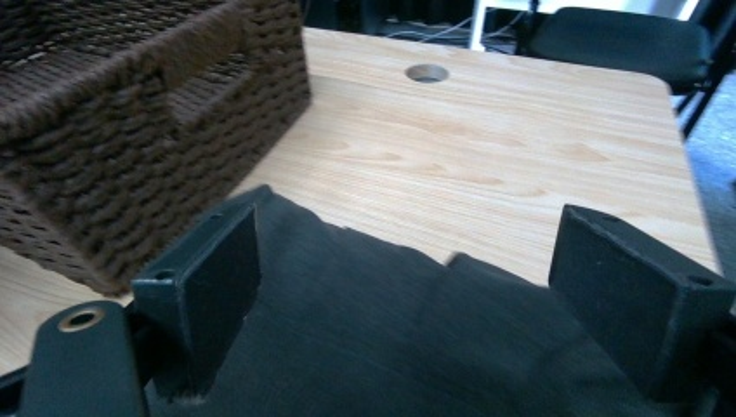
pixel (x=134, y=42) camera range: 44 cm
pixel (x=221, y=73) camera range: 42 cm
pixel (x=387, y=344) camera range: 17 cm
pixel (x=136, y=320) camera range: 6 cm
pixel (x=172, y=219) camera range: 25 cm
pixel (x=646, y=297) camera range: 7 cm
